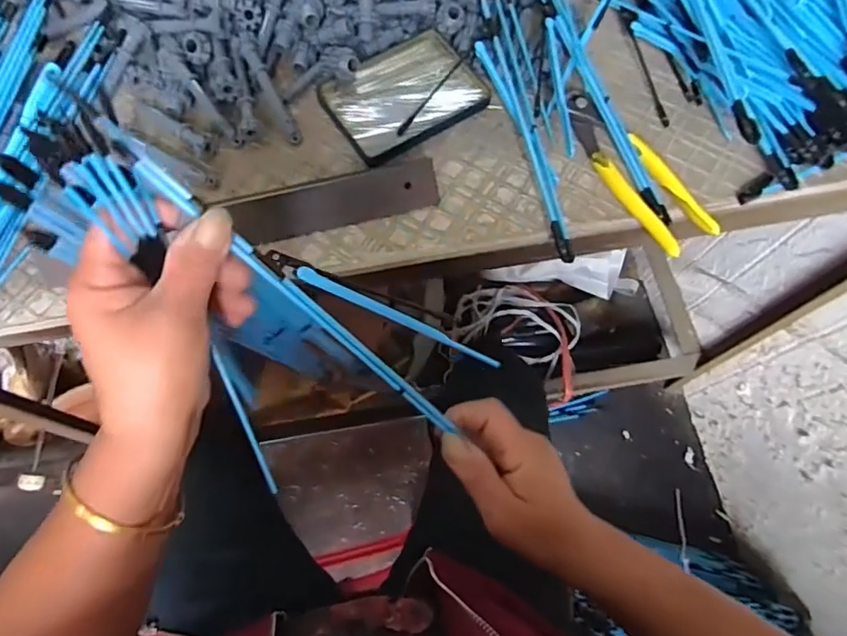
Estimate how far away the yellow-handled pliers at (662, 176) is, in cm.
43.2
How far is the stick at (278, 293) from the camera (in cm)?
27.5
